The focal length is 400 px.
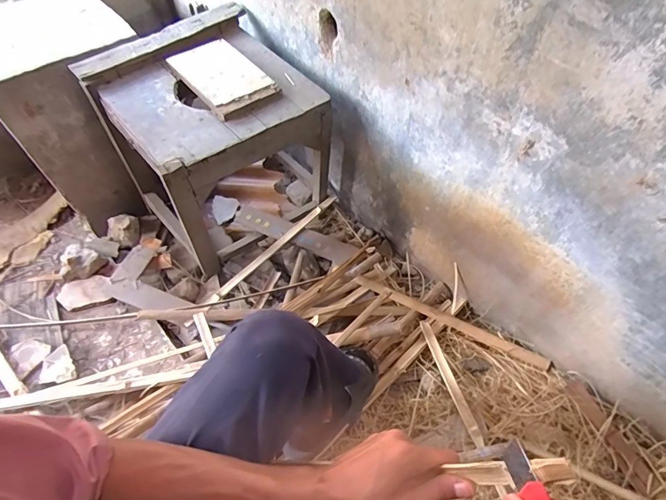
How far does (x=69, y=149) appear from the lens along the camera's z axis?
1.025 metres

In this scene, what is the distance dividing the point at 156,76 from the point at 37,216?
619 mm

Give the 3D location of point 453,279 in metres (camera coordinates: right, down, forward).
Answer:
(0.332, 0.082, 1.082)

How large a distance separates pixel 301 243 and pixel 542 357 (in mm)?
694

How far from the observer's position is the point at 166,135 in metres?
0.857

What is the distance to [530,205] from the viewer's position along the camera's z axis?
2.492 feet

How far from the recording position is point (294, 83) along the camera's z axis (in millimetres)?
976

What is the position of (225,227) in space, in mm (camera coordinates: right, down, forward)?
(-329, -67, 1237)

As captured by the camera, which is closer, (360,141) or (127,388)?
(127,388)

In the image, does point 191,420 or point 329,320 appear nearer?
point 191,420

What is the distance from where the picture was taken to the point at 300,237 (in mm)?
1161

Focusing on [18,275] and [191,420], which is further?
[18,275]

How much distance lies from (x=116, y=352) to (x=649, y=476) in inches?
48.35

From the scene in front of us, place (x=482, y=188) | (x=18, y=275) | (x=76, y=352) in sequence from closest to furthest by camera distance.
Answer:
(x=482, y=188) < (x=76, y=352) < (x=18, y=275)

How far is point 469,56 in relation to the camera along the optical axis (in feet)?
2.255

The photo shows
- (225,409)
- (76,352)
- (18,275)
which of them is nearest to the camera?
(225,409)

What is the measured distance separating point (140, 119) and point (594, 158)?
2.871 ft

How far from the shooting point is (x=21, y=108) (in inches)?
35.44

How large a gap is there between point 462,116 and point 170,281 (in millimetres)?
860

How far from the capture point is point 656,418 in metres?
0.793

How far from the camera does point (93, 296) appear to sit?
1079 mm

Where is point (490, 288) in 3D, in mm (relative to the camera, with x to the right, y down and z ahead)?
(397, 99, 992)

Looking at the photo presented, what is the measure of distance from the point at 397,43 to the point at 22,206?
124.8 centimetres
